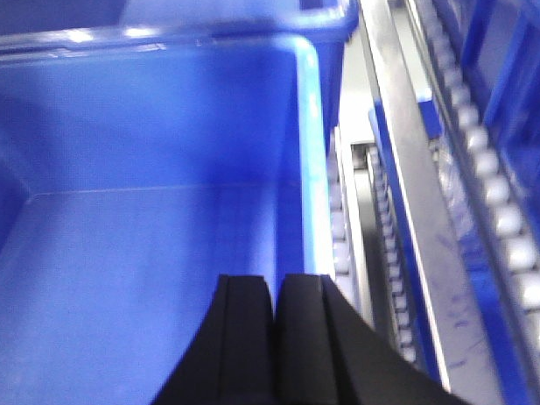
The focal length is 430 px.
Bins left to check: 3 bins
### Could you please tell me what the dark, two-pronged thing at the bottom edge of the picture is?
It appears to be the gripper's own fingers.

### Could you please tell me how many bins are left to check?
There are 3 bins left to check.

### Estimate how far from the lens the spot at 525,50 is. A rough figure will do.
Roughly 0.42 m.

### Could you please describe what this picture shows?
A dark gripper reaches in from the bottom edge over a smooth blue plastic bin, with metal rails and rows of small pale rollers running along the right side.

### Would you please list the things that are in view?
In view are blue plastic bins, grey metal rails, rows of small rollers and a dark gripper.

